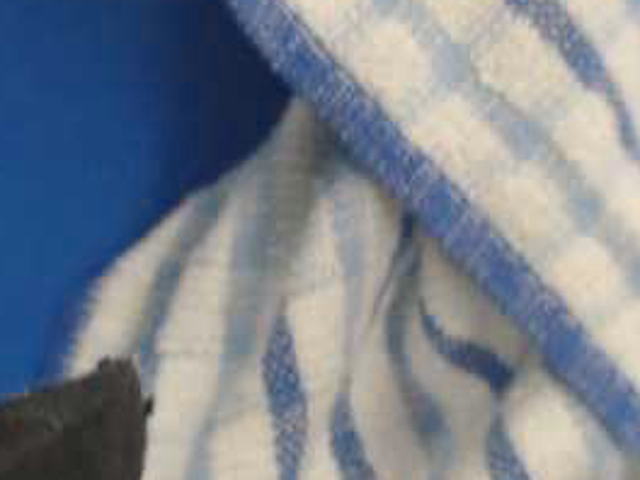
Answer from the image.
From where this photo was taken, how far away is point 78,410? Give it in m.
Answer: Looks like 0.145 m.
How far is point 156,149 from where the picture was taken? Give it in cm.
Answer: About 23.6 cm.
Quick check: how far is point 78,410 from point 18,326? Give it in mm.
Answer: Roughly 97 mm.
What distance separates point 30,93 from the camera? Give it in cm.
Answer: Roughly 23.7 cm from the viewpoint.
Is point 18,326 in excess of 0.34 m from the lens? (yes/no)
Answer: No.
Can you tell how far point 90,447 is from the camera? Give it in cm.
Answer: Somewhere near 14.7 cm.
